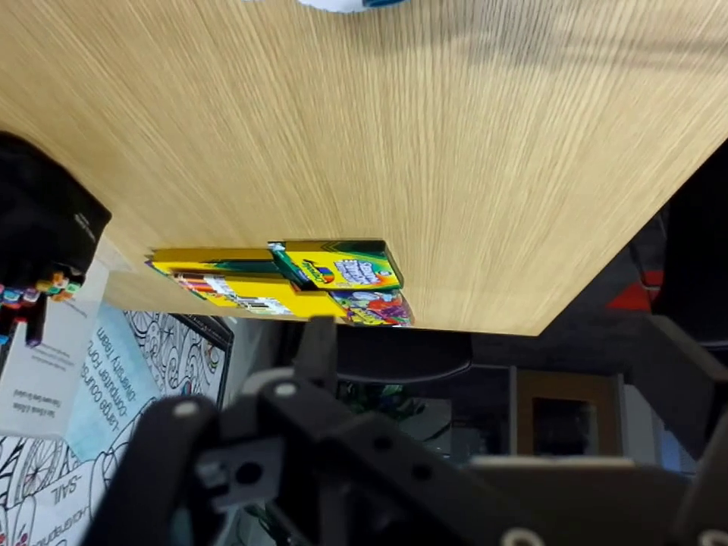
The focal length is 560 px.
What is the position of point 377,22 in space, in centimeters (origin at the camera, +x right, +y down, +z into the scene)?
(0.9, -17.4, 38.7)

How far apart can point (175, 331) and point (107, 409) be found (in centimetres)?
39.9

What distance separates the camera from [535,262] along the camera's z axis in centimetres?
76.5

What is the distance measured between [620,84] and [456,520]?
42.8cm

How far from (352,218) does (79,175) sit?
0.31 meters

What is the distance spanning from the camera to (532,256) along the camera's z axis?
2.438ft

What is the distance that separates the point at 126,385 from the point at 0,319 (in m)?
0.79

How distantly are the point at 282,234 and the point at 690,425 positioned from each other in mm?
651

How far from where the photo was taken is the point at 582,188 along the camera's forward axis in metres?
0.57

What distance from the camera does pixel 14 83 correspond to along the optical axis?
19.39 inches

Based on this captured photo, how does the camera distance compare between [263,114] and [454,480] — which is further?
[263,114]

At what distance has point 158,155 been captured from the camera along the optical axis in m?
0.58

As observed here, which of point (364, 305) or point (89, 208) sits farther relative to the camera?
point (364, 305)

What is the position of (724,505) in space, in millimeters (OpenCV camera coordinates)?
(49, 32, 74)

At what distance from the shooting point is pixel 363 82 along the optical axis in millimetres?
445

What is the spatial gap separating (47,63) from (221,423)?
46.4cm

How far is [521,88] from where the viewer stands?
432mm

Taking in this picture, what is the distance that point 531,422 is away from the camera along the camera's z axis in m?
4.88

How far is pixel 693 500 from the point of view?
75 millimetres

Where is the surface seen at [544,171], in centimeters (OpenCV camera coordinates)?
(17.8, -10.0, 54.2)

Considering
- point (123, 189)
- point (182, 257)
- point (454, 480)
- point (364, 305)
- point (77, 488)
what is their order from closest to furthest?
1. point (454, 480)
2. point (123, 189)
3. point (182, 257)
4. point (364, 305)
5. point (77, 488)

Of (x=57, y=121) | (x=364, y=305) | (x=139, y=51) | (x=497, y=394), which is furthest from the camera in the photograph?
(x=497, y=394)

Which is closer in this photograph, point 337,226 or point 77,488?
point 337,226
